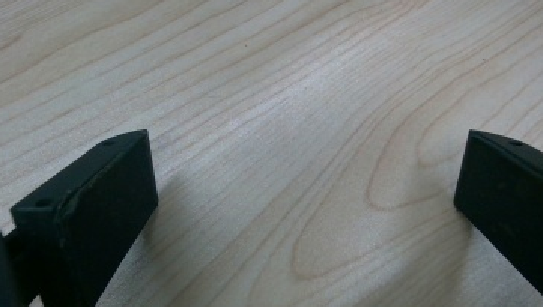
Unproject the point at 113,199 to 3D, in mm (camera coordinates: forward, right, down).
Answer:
(72, -34, 10)

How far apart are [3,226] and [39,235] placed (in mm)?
61

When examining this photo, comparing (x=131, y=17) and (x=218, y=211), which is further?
(x=131, y=17)

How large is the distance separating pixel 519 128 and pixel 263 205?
0.10 metres

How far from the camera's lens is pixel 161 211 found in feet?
0.34

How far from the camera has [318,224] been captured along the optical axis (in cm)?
10.3

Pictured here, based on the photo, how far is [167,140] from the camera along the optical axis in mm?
115

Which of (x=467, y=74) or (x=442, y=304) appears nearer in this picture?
(x=442, y=304)

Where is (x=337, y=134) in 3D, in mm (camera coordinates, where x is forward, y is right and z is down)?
(116, 24, -7)

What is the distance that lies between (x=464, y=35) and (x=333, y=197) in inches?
3.72

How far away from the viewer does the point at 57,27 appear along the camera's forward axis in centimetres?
13.7

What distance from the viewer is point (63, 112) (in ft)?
0.39

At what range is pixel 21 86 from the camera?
12.4 cm

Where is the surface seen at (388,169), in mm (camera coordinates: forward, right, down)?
(111, 40, 5)

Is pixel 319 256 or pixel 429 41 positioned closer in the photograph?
pixel 319 256

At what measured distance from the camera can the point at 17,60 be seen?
0.13 m

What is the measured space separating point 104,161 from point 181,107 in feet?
0.17

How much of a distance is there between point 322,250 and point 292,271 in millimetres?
11

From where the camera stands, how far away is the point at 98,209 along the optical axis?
0.222 feet

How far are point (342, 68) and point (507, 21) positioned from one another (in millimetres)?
81

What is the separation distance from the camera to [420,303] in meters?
0.09
